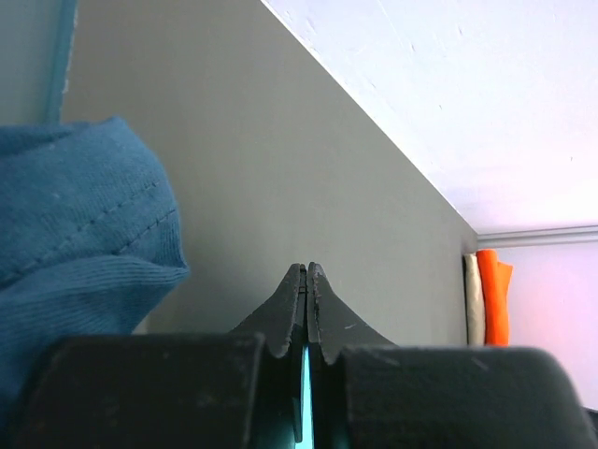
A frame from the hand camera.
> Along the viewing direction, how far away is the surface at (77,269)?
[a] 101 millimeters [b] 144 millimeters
a
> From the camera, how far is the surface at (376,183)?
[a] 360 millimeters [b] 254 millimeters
a
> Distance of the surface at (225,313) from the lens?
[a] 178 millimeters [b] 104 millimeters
a
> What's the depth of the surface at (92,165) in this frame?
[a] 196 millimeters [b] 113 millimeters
b
